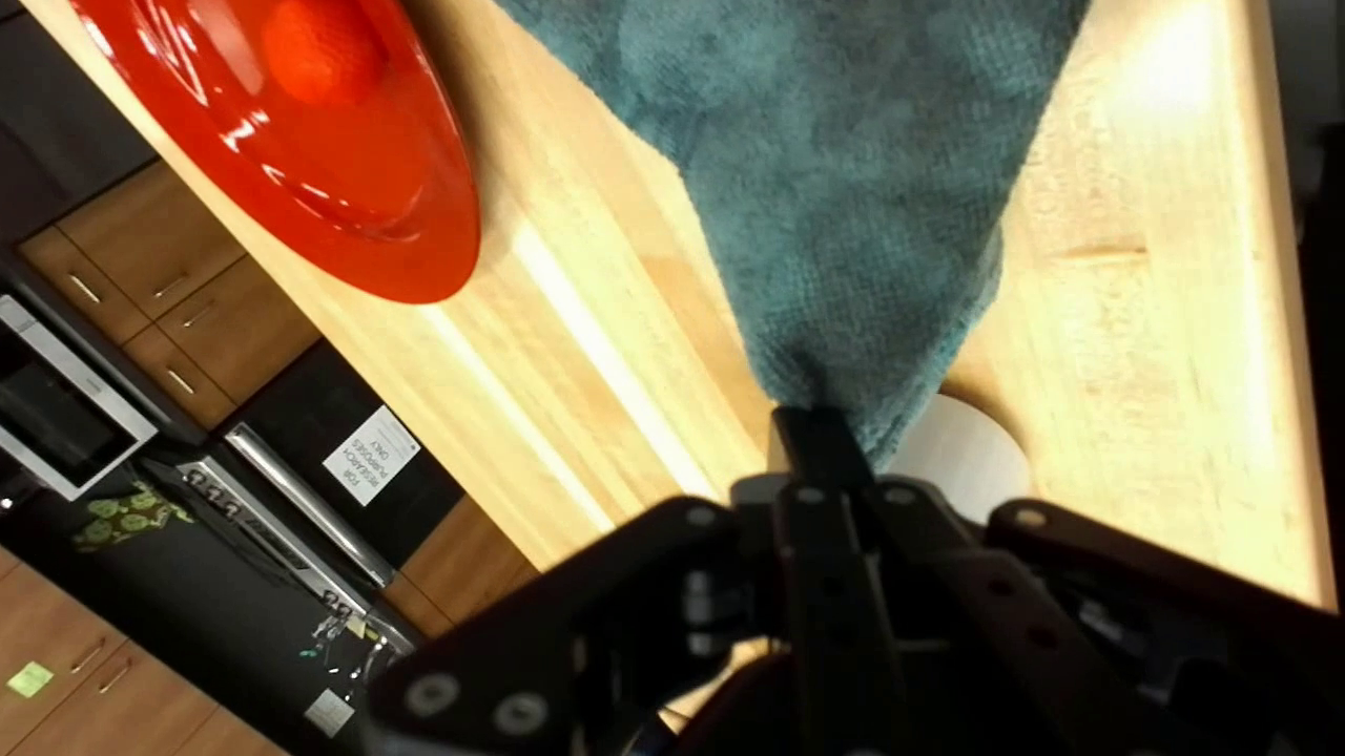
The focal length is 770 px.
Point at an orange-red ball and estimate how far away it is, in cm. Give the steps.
Pixel: (321, 50)
Opposite edges: (261, 53), (383, 53)
Span in pixels = 383 - 261 = 122 px
Physical span: about 4.5 cm
Depth = focal length * physical span / span in pixels = 770 * 4.5 / 122 = 28.4 cm
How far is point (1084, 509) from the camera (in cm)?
29.4
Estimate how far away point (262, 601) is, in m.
2.800
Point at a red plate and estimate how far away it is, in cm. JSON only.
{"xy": [420, 242], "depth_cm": 38.1}
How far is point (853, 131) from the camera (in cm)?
15.4
